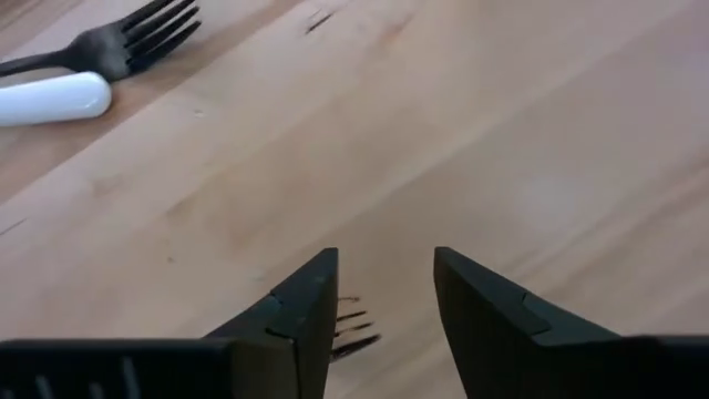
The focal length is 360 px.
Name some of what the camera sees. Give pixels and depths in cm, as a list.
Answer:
- dark fork [122, 40]: 15.2 cm
- white handle [50, 98]: 14.7 cm

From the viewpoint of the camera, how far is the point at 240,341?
3.7cm

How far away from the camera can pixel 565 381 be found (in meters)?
0.05

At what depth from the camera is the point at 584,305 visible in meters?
0.13

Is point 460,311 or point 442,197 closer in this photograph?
point 460,311

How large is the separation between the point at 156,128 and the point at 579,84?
171 millimetres

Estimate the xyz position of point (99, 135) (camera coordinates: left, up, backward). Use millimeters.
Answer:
(110, 29, -152)

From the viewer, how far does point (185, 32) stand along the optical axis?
0.15m

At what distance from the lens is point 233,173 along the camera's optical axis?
0.15 meters

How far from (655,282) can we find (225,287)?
6.41 inches

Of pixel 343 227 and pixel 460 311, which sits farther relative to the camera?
pixel 343 227

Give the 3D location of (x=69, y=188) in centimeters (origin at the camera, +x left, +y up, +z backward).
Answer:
(12.3, 0.6, -15.2)

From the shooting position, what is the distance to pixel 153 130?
15.0 cm

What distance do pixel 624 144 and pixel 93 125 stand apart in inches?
8.48

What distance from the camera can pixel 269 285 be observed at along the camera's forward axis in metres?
0.14

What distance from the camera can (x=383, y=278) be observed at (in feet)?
0.45

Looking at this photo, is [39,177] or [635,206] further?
[39,177]

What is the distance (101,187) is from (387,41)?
0.441 ft
